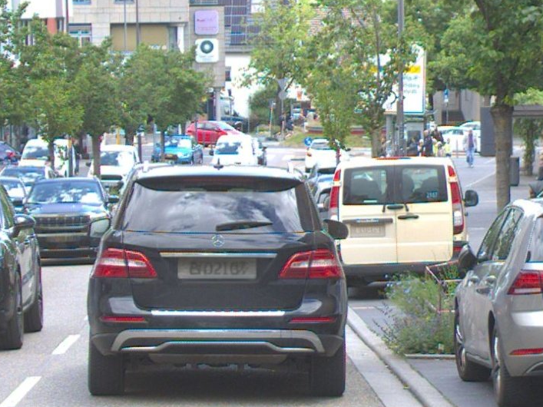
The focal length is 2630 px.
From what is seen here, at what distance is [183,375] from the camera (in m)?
19.2

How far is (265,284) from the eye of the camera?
18634 millimetres

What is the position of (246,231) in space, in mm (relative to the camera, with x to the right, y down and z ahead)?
(-176, 198, 18542)

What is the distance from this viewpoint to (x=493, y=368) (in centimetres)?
2052

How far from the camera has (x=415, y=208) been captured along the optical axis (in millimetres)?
34624

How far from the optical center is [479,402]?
19553 mm

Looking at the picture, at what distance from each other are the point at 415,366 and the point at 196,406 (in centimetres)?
466

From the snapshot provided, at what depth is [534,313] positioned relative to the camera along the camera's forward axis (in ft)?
58.3

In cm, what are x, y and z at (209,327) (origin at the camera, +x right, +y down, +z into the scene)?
(-44, 86, 1842)

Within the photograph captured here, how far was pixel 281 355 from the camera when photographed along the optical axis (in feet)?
60.5

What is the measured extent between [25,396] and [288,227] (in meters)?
3.02

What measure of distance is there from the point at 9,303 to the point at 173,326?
24.1 feet

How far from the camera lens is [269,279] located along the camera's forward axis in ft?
61.0

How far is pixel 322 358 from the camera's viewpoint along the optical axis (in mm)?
18443

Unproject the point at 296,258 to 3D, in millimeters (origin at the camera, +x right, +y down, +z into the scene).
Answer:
(177, 389, 18635)
